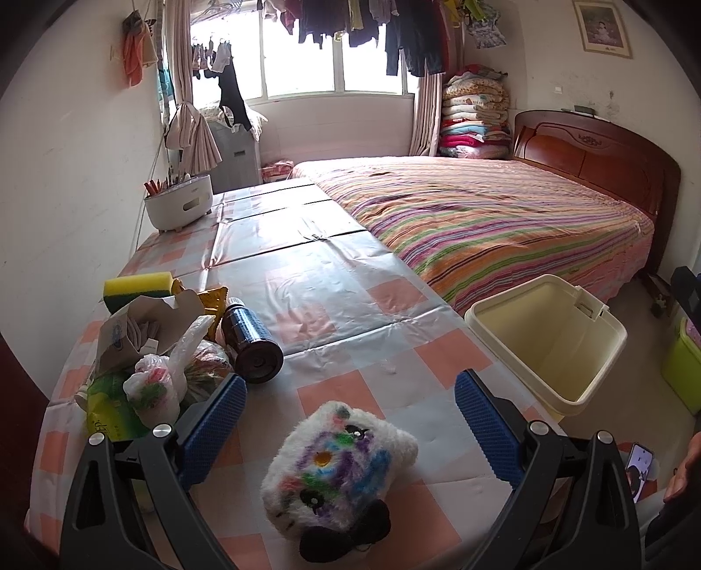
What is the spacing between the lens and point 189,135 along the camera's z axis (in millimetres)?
1217

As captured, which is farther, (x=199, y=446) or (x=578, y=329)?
(x=578, y=329)

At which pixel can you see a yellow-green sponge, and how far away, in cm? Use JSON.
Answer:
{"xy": [137, 284], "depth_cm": 22.4}

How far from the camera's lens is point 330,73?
202.5 centimetres

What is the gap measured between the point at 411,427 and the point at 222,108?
2071 millimetres

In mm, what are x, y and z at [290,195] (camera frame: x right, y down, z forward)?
(-184, -311, 767)

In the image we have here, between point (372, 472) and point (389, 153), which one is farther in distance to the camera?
point (389, 153)

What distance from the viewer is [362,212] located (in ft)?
1.991

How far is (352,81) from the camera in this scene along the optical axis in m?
2.145

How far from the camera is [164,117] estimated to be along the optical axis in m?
1.063

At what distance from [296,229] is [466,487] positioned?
50.3 cm

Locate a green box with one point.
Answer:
(684, 368)

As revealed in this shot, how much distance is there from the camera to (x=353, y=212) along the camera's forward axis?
0.639 m

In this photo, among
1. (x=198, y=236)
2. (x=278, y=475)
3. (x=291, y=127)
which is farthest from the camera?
(x=291, y=127)

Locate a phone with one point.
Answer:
[639,468]

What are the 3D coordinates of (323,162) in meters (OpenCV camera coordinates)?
(-0.148, -0.745, 1.353)

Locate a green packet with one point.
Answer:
(107, 409)

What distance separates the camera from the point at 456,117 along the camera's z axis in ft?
6.986

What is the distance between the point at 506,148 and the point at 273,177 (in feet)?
7.497

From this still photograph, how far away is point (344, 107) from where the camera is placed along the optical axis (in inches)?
88.87

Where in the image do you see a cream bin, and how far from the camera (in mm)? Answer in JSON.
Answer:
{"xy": [548, 337], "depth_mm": 342}

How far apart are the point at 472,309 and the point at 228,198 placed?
0.883 m

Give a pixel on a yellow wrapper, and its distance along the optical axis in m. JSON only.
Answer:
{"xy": [214, 300], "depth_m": 0.255}
